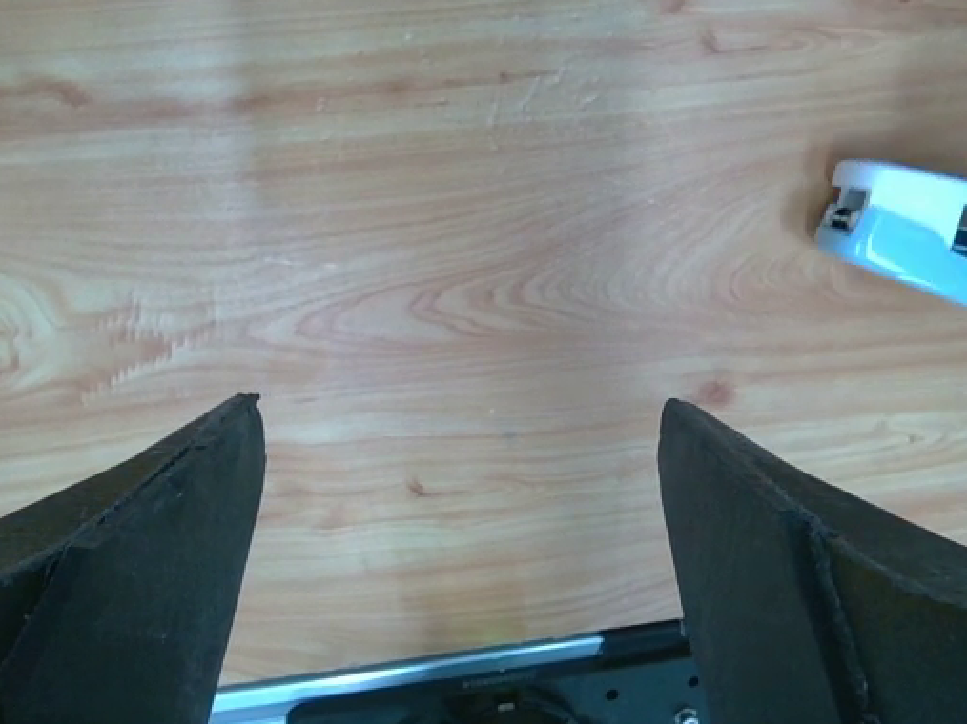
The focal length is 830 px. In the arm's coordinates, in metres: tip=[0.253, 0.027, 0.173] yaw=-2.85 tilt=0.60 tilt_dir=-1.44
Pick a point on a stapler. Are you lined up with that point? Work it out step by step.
Stapler: pixel (893, 229)
Spot straight below the gripper: (413, 231)
Offset right in the picture: about 0.173 m
Offset up in the picture: about 0.005 m
Picture right, in the arm's axes = (cos(yaw), sin(yaw)) = (cos(-2.85), sin(-2.85)) = (-0.958, -0.287)
Picture up, in the arm's axes = (-sin(yaw), cos(yaw)) = (0.287, -0.958)
Move = offset right * picture right + offset up * picture up = 0.173 * (-0.958, -0.287) + 0.005 * (0.287, -0.958) = (-0.164, -0.054) m
New position = tip + move = (0.253, 0.027) + (-0.164, -0.054) = (0.089, -0.027) m
Distance to move = sqrt((-0.164)^2 + (-0.054)^2) = 0.173 m
Lined up (within 0.02 m)? 0.173 >= 0.02, so no
